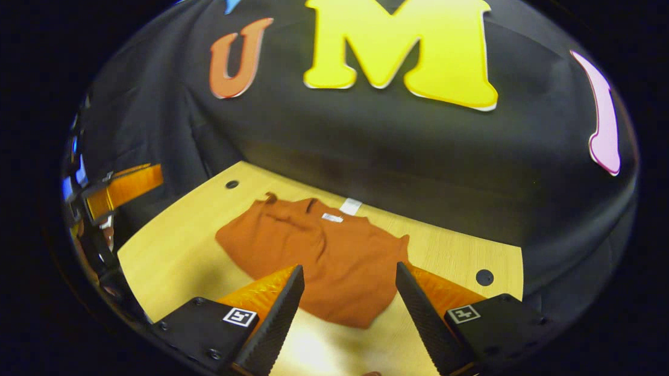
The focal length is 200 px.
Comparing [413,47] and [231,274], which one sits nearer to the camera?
[413,47]

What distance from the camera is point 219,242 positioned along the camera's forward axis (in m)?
0.436

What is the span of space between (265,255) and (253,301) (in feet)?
1.152

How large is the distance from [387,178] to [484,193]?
240 millimetres

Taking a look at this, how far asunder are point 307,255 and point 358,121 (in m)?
0.350

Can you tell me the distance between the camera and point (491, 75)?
19.9 centimetres

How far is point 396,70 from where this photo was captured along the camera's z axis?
28.7 cm

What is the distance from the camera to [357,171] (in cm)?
48.4

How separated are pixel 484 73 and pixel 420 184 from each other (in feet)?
1.019

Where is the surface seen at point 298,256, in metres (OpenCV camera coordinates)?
(-0.083, 0.172, 0.402)

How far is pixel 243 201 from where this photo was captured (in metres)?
0.600

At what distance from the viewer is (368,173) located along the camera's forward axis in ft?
1.537

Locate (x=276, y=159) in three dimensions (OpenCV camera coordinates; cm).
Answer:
(-19.8, -10.9, 63.1)

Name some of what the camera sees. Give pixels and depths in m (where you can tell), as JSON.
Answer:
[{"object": "small white tag", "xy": [351, 206], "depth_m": 0.569}, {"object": "wooden table", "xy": [167, 255]}, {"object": "rust-orange garment", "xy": [324, 255], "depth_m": 0.403}]

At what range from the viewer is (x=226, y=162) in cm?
81.7

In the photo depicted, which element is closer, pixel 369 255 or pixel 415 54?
pixel 415 54

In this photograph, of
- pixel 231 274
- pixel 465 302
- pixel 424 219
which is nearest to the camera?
pixel 465 302

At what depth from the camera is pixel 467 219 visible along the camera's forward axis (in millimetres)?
404
